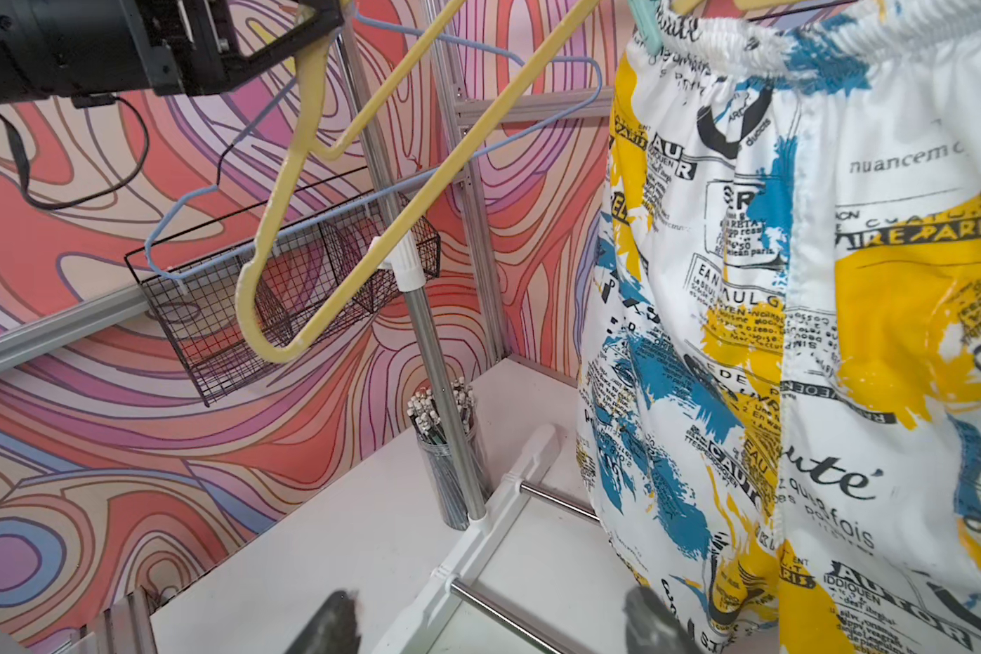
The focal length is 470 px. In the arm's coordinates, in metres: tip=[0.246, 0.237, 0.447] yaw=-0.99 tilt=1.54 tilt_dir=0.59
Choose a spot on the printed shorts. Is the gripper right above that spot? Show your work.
Printed shorts: pixel (881, 375)
Spot straight below the gripper: below the image
Error right in the image ≈ 0.161 m
Error up in the image ≈ 0.113 m
Image right, in the arm's axes = (cos(yaw), sin(yaw)) = (cos(-0.99), sin(-0.99)) = (0.549, -0.836)
Image up, in the arm's axes = (-sin(yaw), cos(yaw)) = (0.836, 0.549)
Move = error right × image right + error up × image up = 0.161 × (0.549, -0.836) + 0.113 × (0.836, 0.549) = (0.183, -0.073) m
New position = tip + move = (0.246, 0.237) + (0.183, -0.073) = (0.429, 0.164) m
Distance to move = √(0.183² + (-0.073)²) = 0.197 m
Lined up (within 0.02 m)? 0.197 ≥ 0.02, so no
